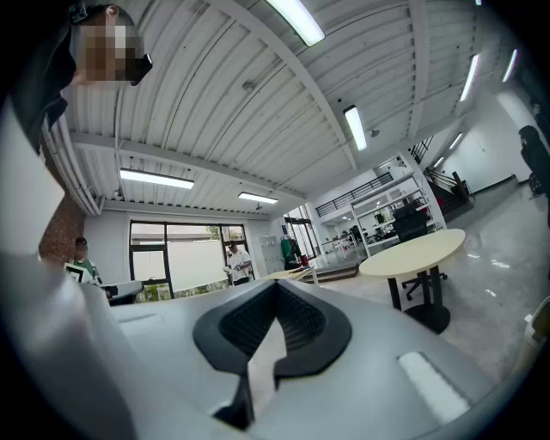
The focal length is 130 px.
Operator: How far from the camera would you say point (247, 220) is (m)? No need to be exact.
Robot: around 4.73 m
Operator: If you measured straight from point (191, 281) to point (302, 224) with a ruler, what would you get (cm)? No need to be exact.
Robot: around 519 cm
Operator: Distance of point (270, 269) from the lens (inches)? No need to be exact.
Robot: around 157 in
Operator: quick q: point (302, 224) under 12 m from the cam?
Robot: yes
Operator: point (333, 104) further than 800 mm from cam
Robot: yes
